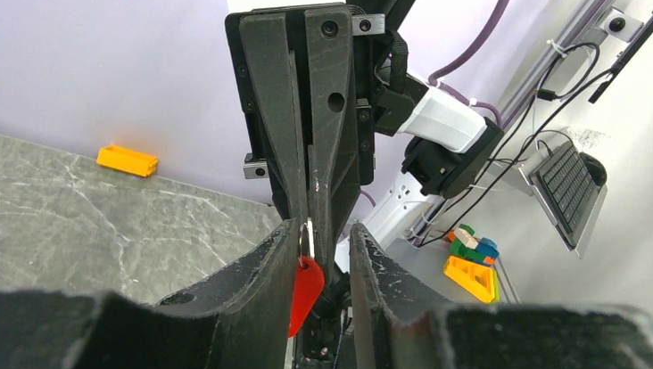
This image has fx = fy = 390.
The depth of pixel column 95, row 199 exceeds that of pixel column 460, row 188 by 0.21 m.
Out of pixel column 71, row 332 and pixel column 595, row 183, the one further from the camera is pixel column 595, row 183.
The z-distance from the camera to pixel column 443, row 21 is 0.71 m.
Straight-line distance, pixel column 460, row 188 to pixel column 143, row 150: 0.67 m.
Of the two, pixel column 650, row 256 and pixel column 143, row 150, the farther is pixel column 650, row 256.
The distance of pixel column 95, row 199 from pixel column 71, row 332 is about 0.83 m.
